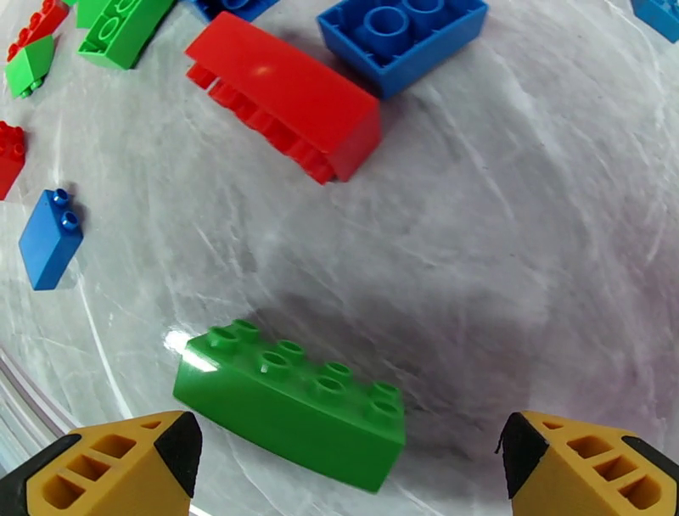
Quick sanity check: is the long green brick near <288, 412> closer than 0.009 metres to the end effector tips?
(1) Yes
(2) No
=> 2
